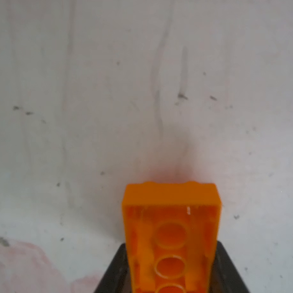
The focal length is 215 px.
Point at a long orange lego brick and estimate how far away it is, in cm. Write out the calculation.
Pixel: (170, 252)
Edges: (127, 252), (215, 252)
Size in pixels = 215 - 127 = 88 px
Actual size: about 3.0 cm
Depth = focal length * actual size / size in pixels = 215 * 3.0 / 88 = 7.3 cm
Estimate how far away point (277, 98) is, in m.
0.073
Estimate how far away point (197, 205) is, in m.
0.067
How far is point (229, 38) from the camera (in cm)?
6.5
